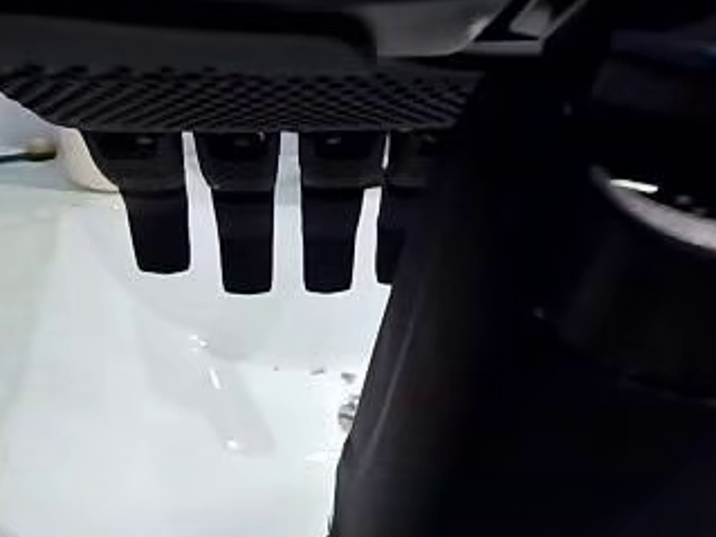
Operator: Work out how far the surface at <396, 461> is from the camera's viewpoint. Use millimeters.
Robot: 63 mm.
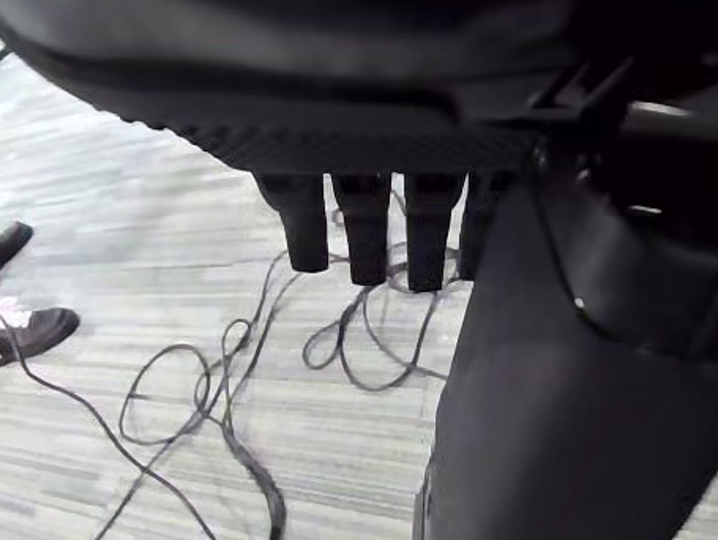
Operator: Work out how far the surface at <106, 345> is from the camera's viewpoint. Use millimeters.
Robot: 1064 mm.
